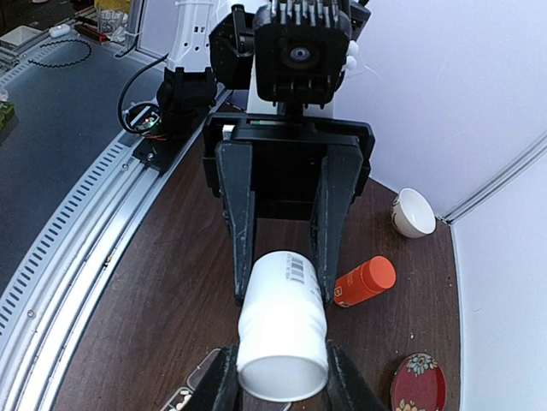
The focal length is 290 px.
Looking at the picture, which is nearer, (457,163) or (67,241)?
(67,241)

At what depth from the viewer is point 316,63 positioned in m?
0.103

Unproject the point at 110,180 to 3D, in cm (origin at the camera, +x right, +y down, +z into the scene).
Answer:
(-26.6, -3.7, 41.0)

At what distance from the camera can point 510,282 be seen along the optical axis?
49.9cm

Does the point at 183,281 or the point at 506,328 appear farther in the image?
the point at 506,328

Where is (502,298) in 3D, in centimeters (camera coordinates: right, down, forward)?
(51.7, 21.9, 50.3)

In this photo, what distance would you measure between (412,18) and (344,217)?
535 millimetres

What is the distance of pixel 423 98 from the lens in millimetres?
566

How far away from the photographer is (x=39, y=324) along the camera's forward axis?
0.853ft

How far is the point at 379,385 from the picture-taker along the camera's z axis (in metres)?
0.404

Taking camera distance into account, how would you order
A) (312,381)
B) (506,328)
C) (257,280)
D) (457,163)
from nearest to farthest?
(312,381)
(257,280)
(506,328)
(457,163)

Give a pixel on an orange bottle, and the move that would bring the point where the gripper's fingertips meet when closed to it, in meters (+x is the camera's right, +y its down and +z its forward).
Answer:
[365,281], offset (0.125, 0.057, 0.302)

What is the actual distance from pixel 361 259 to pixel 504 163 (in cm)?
50.4

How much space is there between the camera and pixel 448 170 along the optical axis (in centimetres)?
68.2

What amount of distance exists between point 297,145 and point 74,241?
363mm

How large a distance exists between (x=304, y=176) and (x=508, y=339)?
24.67 inches

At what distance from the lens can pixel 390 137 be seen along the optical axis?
66.1 cm

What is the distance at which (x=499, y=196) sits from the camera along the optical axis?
632 mm
